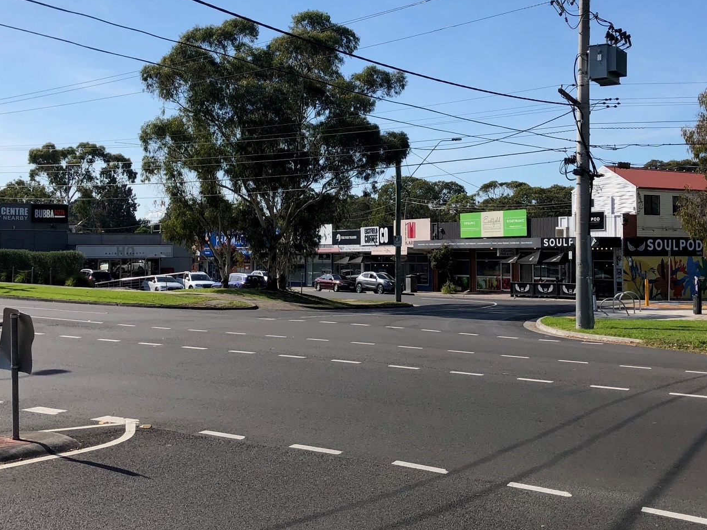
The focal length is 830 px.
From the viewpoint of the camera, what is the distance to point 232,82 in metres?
41.2

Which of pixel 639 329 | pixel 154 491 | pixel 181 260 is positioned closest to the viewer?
pixel 154 491

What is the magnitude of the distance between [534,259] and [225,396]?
138 ft

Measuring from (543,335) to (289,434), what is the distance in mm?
15800

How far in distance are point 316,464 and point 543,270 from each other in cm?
4708

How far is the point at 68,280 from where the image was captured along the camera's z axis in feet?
168

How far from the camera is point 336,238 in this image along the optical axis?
67195 millimetres

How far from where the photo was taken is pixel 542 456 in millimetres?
8523

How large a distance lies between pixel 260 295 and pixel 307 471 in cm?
3302

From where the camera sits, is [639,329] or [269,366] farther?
[639,329]

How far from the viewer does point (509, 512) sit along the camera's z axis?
671 cm

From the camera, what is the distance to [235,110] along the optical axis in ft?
136

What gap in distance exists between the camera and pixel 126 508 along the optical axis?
6771mm

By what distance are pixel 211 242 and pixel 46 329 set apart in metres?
29.6

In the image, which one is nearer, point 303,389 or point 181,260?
point 303,389

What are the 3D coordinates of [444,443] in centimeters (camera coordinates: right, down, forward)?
(98, 192, 909)

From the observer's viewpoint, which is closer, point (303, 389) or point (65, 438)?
point (65, 438)

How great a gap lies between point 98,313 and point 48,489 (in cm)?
2261

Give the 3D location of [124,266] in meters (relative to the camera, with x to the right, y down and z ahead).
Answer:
(-19.60, 0.08, 71.50)

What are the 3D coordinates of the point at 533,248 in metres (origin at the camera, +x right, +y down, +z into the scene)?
(11.54, -1.10, 53.12)

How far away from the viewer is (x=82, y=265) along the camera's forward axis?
56106 millimetres

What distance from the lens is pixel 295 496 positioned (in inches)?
279

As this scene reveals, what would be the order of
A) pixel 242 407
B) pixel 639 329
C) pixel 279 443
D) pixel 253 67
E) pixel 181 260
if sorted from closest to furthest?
1. pixel 279 443
2. pixel 242 407
3. pixel 639 329
4. pixel 253 67
5. pixel 181 260
